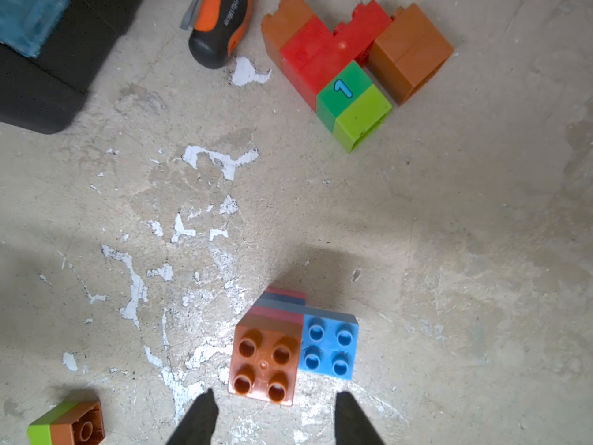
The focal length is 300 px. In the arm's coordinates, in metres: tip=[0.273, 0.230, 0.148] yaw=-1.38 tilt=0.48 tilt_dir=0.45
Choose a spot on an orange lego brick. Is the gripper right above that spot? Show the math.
Orange lego brick: pixel (266, 344)
Spot straight below the gripper: (285, 360)
Error right in the image ≈ -0.010 m
Error up in the image ≈ 0.006 m
Image right, in the arm's axes = (cos(yaw), sin(yaw)) = (cos(-1.38), sin(-1.38)) = (0.190, -0.982)
Image up, in the arm's axes = (-sin(yaw), cos(yaw)) = (0.982, 0.190)
Move = error right × image right + error up × image up = -0.010 × (0.190, -0.982) + 0.006 × (0.982, 0.190) = (0.004, 0.011) m
Target = tip + move = (0.273, 0.230) + (0.004, 0.011) = (0.277, 0.241) m
Length of the move = √(0.004² + 0.011²) = 0.012 m
Lined up (within 0.02 m)? 0.012 < 0.02, so yes
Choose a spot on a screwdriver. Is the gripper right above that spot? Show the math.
Screwdriver: pixel (222, 3)
Spot straight below the gripper: (285, 360)
Error right in the image ≈ -0.050 m
Error up in the image ≈ 0.200 m
Image right, in the arm's axes = (cos(yaw), sin(yaw)) = (cos(-1.38), sin(-1.38)) = (0.190, -0.982)
Image up, in the arm's axes = (-sin(yaw), cos(yaw)) = (0.982, 0.190)
Move = error right × image right + error up × image up = -0.050 × (0.190, -0.982) + 0.200 × (0.982, 0.190) = (0.187, 0.087) m
Target = tip + move = (0.273, 0.230) + (0.187, 0.087) = (0.460, 0.317) m
Length of the move = √(0.187² + 0.087²) = 0.206 m
Lined up (within 0.02 m)? 0.206 ≥ 0.02, so no
